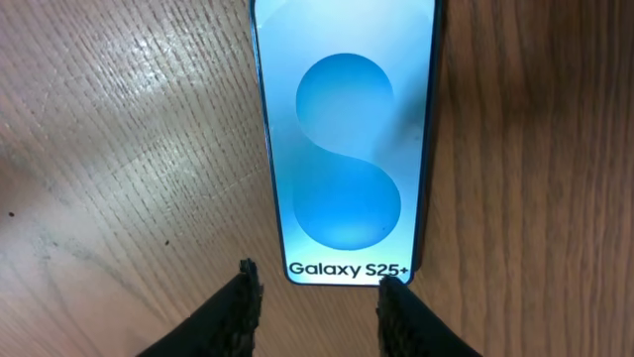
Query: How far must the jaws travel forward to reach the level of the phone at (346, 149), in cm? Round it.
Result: Close to 7 cm.
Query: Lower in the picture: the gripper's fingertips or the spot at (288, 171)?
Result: In the picture, the gripper's fingertips appear lower than the spot at (288, 171).
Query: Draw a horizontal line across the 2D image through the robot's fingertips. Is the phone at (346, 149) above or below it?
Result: The phone at (346, 149) appears above the robot's fingertips in the 2D image.
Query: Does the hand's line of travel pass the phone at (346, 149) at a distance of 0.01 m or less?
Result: No
